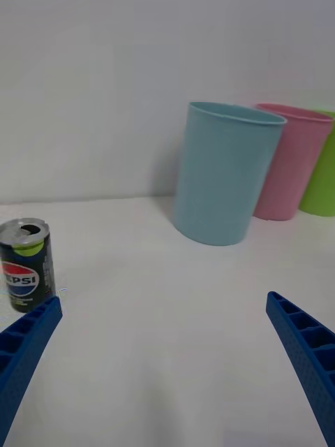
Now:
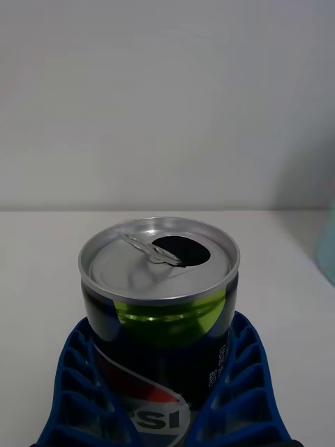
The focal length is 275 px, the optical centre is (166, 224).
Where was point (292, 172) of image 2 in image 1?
[160, 170]
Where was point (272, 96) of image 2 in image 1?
[139, 123]
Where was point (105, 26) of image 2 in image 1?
[25, 79]
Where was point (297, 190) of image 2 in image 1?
[165, 182]
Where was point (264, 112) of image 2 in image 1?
[136, 133]
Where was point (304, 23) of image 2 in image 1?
[150, 84]
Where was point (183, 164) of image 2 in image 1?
[87, 167]
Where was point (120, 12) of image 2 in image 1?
[36, 71]
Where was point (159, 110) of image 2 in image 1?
[66, 131]
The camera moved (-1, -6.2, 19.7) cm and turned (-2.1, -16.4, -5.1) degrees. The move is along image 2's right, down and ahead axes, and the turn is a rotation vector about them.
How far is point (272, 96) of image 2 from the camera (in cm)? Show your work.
In image 1: (139, 123)
Lens distortion: small
Without the rotation = (139, 123) rotated by (2.1, 16.4, 5.1) degrees = (228, 111)
Disparity in x = 228 − 272 = -44 px
Pixels from centre = 228 − 166 = 62 px
Depth = (focal length × move right − pixels from centre × move ahead) / disparity = (275 × (-1) − 62 × 19.7) / (-44) = (-275 − 1221.4) / (-44) = -1496.4 / (-44) = 34.0 cm
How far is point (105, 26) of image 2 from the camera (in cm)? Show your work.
In image 1: (25, 79)
Lens distortion: small
Without the rotation = (25, 79) rotated by (2.1, 16.4, 5.1) degrees = (124, 72)
Disparity in y = 72 − 26 = 46 px
Pixels from centre = 72 − 224 = -152 px
Depth = (focal length × move down − pixels from centre × move ahead) / disparity = (275 × (-6.2) − (-152) × 19.7) / 46 = (-1705 − (-2994.4)) / 46 = 1289.4 / 46 = 28.0 cm
